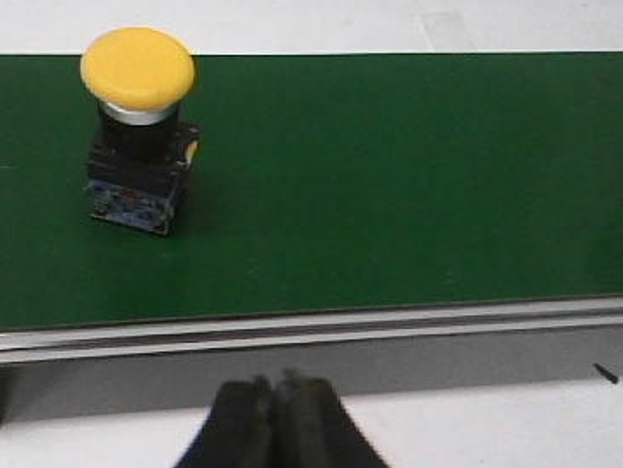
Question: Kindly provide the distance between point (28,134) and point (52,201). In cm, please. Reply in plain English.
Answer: distance from point (28,134) to point (52,201) is roughly 3.9 cm

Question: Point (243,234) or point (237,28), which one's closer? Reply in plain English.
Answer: Checking point (237,28) against point (243,234), the one with less depth is point (243,234).

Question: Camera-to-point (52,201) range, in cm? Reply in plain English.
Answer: Relative to the camera, point (52,201) sits at a depth of 33.4 cm.

